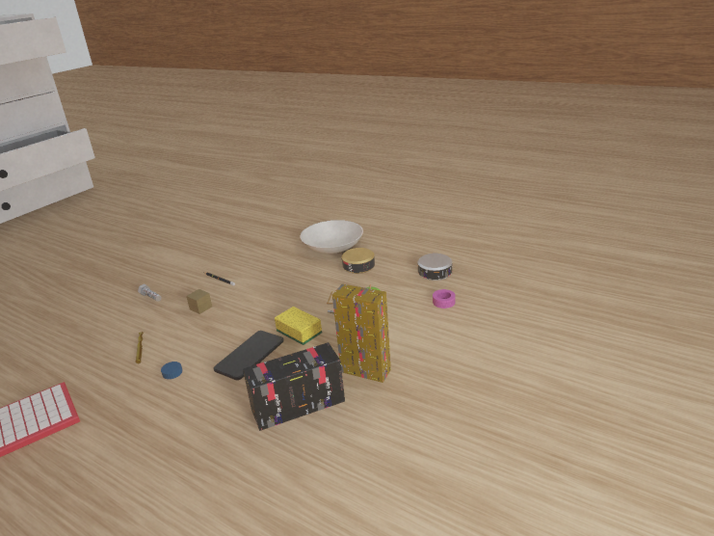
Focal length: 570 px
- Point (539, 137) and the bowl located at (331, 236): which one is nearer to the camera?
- the bowl located at (331, 236)
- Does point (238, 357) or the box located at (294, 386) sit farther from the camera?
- point (238, 357)
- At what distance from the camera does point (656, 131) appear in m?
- 2.29 meters
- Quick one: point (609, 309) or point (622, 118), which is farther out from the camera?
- point (622, 118)
